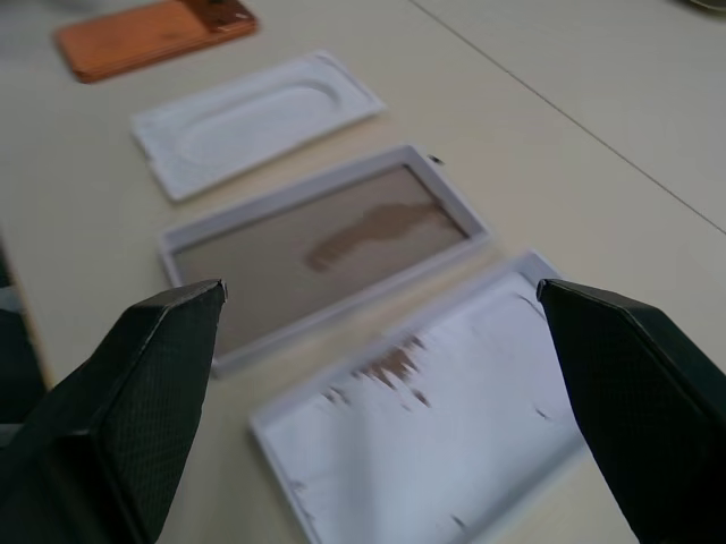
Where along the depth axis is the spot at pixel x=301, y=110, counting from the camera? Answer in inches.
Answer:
Its depth is about 15.0 in.
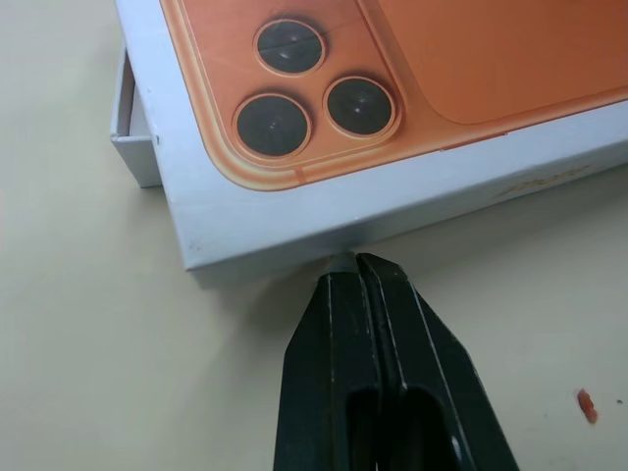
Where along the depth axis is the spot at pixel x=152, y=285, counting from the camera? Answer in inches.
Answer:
Its depth is about 4.4 in.
